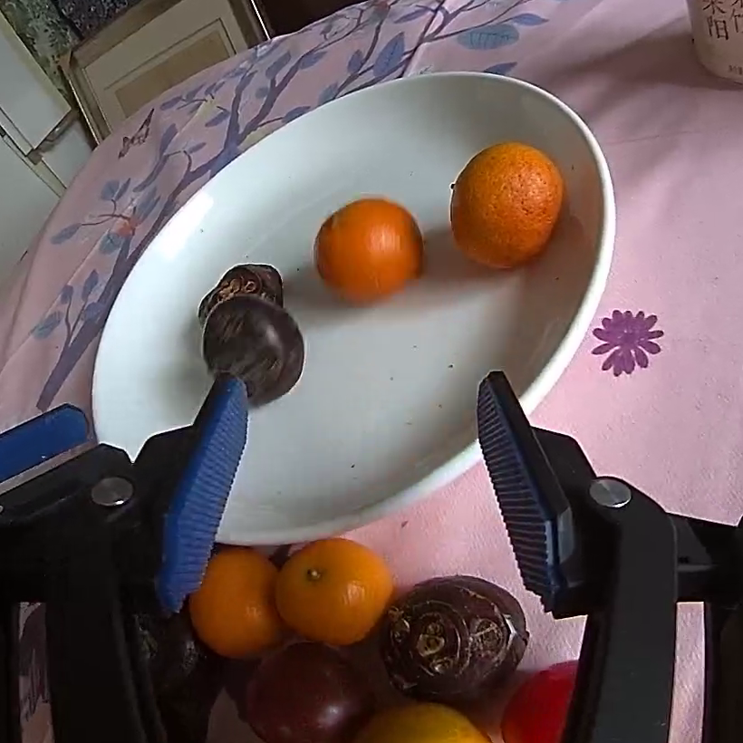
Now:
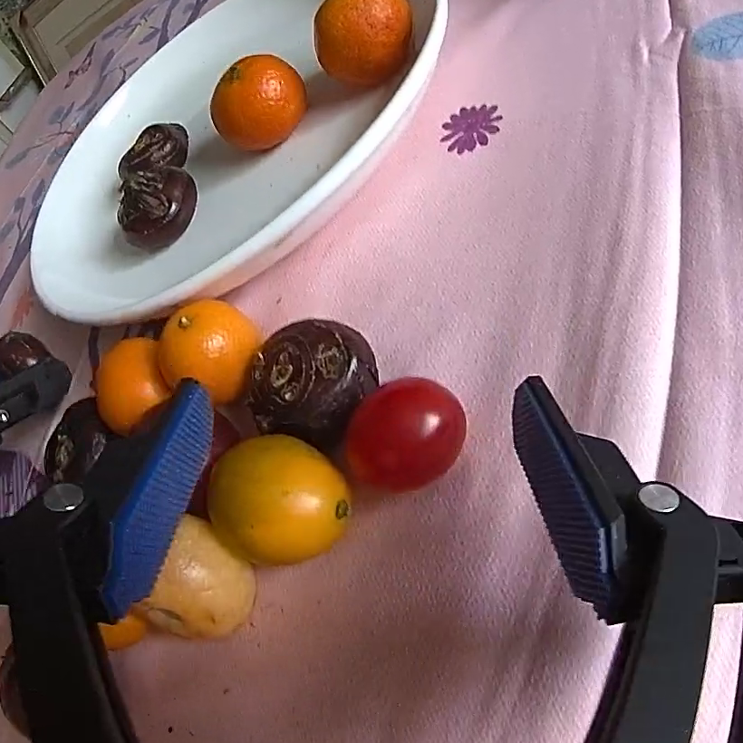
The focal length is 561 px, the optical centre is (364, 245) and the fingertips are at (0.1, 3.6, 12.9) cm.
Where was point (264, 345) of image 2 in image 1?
[405, 601]
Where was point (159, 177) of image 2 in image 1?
[253, 334]
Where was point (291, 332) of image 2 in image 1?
[440, 597]
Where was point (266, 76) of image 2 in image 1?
[382, 229]
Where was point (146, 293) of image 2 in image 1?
[248, 480]
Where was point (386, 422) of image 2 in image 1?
[545, 705]
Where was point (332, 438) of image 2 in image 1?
[482, 706]
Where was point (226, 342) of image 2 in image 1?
[360, 591]
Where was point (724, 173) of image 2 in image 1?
out of view
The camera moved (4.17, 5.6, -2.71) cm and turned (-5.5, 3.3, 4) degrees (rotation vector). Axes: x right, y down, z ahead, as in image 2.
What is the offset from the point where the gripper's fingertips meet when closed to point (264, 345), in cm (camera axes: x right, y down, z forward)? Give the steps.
Match in image 1: (405, 601)
Lens distortion: too large to triangulate
Depth ≈ 16.9 cm
Right of the camera = (x - centre x) · depth / focal length = (264 - 364) · 16.9 / 561 = -3.0 cm
Down from the camera = (y - centre y) · depth / focal length = (345 - 245) · 16.9 / 561 = 3.0 cm
Offset = (right, down, depth) - fingertips = (-3.0, 3.0, 16.9) - (0.1, 3.6, 12.9) = (-3.1, -0.6, 4.0) cm
Between the fingers? no
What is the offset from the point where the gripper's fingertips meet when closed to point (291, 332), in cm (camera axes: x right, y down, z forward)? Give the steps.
Match in image 1: (440, 597)
Lens distortion: too large to triangulate
Depth ≈ 16.6 cm
Right of the camera = (x - centre x) · depth / focal length = (291 - 364) · 16.6 / 561 = -2.2 cm
Down from the camera = (y - centre y) · depth / focal length = (332 - 245) · 16.6 / 561 = 2.6 cm
Offset = (right, down, depth) - fingertips = (-2.2, 2.6, 16.6) - (0.1, 3.6, 12.9) = (-2.3, -1.0, 3.7) cm
Between the fingers? no
